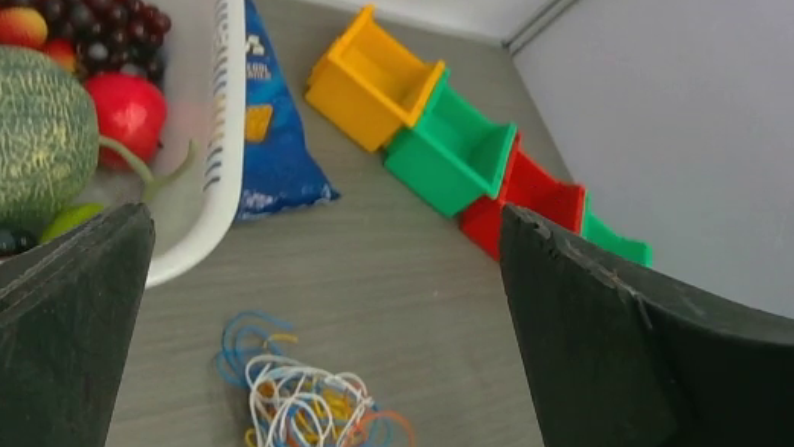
The melon would end up on which side, left or right, if the picture were turned through 360°?
left
Suppose a fan blew on the melon from the side that faces the centre of the picture. Which way would it get pushed, left or right?
left
